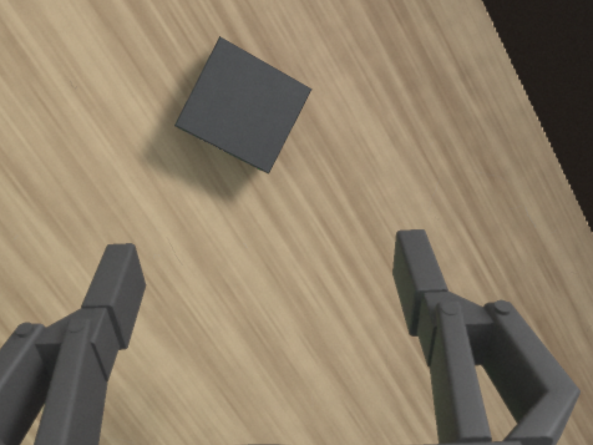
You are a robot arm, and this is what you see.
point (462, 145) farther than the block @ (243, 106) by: 7.1 cm
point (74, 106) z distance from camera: 29.2 cm
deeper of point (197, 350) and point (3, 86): point (197, 350)
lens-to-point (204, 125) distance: 28.0 cm
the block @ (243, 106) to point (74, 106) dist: 10.0 cm
